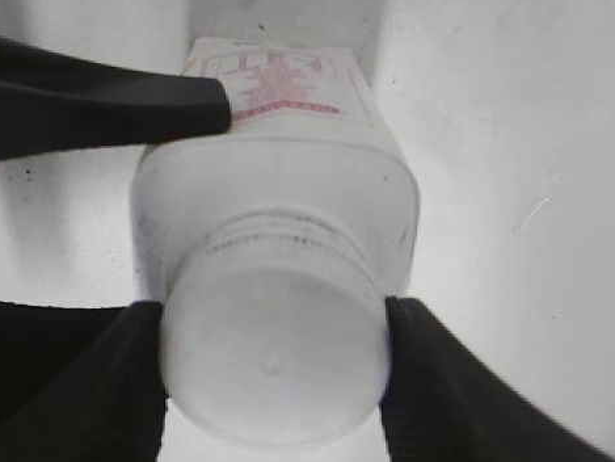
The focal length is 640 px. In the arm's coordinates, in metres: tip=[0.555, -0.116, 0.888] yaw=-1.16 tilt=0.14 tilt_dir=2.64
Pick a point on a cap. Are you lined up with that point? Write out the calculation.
Cap: pixel (273, 361)
Where the gripper would land: (276, 347)
Gap right in the image ~ 0.001 m
Gap up in the image ~ 0.012 m, after correcting for the viewing angle (in raw pixels, the point is below the landing spot)
Image right, in the arm's axes = (cos(yaw), sin(yaw)) = (cos(-1.16), sin(-1.16)) = (0.399, -0.917)
Image up, in the arm's axes = (-sin(yaw), cos(yaw)) = (0.917, 0.399)
Move = gap right * image right + gap up * image up = 0.001 * (0.399, -0.917) + 0.012 * (0.917, 0.399) = (0.011, 0.004) m
Goal = tip + move = (0.555, -0.116) + (0.011, 0.004) = (0.566, -0.112) m
Length of the move = sqrt(0.011**2 + 0.004**2) = 0.012 m
Lined up (within 0.02 m)? 0.012 < 0.02, so yes
